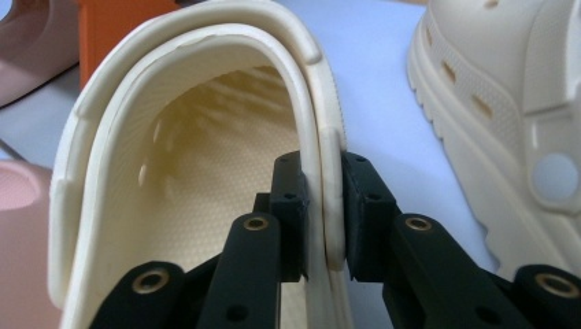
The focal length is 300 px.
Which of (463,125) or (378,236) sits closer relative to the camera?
(378,236)

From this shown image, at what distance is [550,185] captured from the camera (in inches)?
3.91

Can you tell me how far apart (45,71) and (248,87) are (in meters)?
0.221

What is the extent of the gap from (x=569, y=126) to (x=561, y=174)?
0.015 m

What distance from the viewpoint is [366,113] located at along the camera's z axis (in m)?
0.204

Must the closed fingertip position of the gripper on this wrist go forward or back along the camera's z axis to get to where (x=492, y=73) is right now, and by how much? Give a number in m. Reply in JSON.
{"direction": "forward", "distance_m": 0.019}

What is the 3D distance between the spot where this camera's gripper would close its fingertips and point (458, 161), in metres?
0.094

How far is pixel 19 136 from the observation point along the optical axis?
237 millimetres

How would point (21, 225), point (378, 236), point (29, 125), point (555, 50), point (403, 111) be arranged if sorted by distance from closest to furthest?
point (378, 236) → point (555, 50) → point (21, 225) → point (403, 111) → point (29, 125)

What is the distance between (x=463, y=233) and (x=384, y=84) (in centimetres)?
11.9

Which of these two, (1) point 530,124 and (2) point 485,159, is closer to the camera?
(1) point 530,124

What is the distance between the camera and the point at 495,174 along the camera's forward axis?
0.131m

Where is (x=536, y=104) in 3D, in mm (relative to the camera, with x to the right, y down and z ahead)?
(85, -20, 101)

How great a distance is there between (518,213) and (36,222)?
0.210 metres

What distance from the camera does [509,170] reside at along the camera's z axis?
0.404 feet

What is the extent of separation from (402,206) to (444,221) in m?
0.021

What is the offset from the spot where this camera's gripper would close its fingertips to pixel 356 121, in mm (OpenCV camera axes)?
(36, -35, 88)

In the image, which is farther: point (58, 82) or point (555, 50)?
point (58, 82)

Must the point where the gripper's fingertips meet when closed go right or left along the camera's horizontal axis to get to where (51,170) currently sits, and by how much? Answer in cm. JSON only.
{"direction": "left", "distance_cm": 14.8}

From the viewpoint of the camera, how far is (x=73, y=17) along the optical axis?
26.6 centimetres

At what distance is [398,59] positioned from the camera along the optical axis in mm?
232

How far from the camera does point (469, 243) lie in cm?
14.2

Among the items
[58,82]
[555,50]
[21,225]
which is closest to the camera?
[555,50]

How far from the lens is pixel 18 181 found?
15.9 centimetres

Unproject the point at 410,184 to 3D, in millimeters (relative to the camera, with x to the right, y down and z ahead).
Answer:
(67, 11, 165)

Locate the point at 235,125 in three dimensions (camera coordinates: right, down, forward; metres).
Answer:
(-0.031, -0.022, 0.170)
